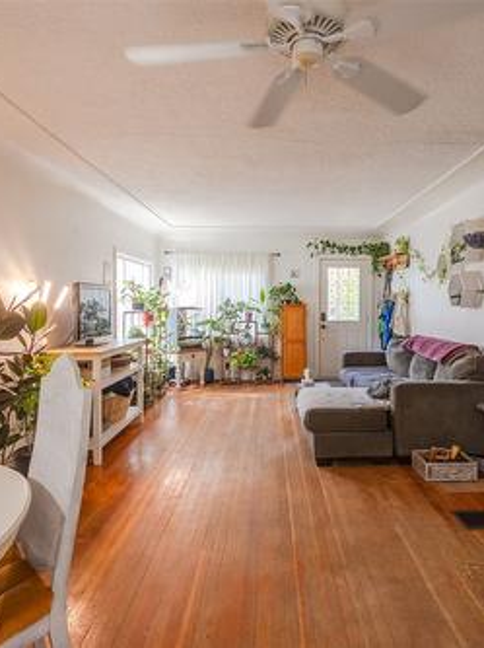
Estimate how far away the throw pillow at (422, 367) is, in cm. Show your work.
Edges: (408, 367), (436, 367)
True size ≈ 27.6 cm
Size in the image = 436 − 408 = 28 px
Focal length ≈ 440 px
Distance from the camera = focal length × true size ÷ size in the image = 440 × 27.6 ÷ 28 = 433.7 cm
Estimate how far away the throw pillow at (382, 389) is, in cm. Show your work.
Edges: (367, 393), (401, 378)
True size ≈ 32.5 cm
Size in the image = √((401 − 367)² + (393 − 378)²) = 37 px
Distance from the camera = focal length × true size ÷ size in the image = 440 × 32.5 ÷ 37 = 386.5 cm
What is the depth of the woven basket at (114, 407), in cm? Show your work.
Edges: (110, 393), (110, 425)
True size ≈ 27.8 cm
Size in the image = 425 − 393 = 32 px
Distance from the camera = focal length × true size ÷ size in the image = 440 × 27.8 ÷ 32 = 382.2 cm
